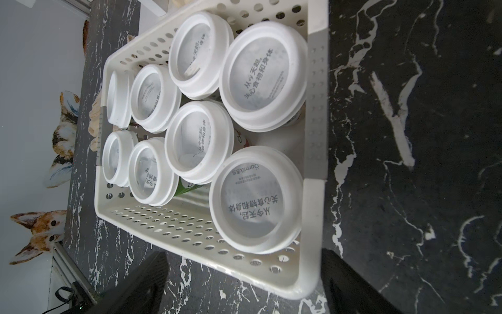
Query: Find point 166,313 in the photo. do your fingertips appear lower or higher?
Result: In the photo, the fingertips appear higher than point 166,313.
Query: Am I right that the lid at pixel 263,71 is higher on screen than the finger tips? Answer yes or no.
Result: Yes.
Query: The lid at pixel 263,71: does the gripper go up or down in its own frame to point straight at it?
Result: To aim directly at the lid at pixel 263,71, the end effector must shift, in its own frame, up.
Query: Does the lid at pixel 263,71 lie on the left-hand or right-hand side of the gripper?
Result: Right, that's it.
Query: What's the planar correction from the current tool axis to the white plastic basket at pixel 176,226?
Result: It's 7.6 cm left and 6.3 cm down in the gripper's frame.
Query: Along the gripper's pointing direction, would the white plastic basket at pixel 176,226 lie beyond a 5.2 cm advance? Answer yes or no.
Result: yes
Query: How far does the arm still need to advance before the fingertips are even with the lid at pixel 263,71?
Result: About 7.9 cm, forward only.
